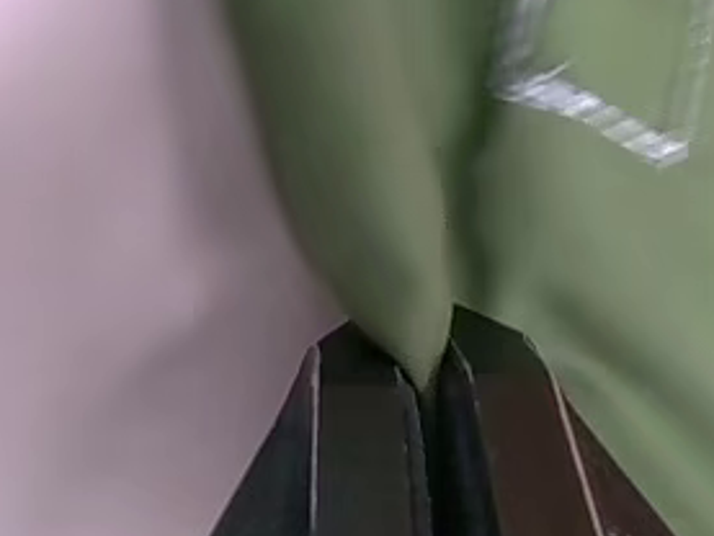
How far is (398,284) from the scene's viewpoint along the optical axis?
82 millimetres

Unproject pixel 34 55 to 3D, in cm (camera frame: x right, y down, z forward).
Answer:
(-3.4, -2.2, 10.5)

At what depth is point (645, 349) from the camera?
0.328 feet

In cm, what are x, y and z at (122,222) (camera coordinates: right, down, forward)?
(-2.4, -0.5, 10.2)

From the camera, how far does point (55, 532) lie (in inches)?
3.79

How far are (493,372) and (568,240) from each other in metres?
0.027

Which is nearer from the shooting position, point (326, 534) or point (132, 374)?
point (326, 534)

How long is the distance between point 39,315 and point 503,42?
5.3cm

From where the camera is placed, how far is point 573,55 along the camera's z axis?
0.102 m

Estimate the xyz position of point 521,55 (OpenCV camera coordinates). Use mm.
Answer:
(16, -21, 100)

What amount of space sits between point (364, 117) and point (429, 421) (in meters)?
0.029

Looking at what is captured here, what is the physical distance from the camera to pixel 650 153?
0.340 feet

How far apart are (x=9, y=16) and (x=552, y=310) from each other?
0.208ft

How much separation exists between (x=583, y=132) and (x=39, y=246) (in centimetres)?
5.5

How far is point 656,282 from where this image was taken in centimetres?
10.1

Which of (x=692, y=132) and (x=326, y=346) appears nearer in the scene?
(x=326, y=346)

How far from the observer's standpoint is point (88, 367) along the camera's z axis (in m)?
0.100

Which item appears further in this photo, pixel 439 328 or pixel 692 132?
pixel 692 132

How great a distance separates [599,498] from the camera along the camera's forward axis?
0.067m

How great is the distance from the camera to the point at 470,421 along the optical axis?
7.1 centimetres
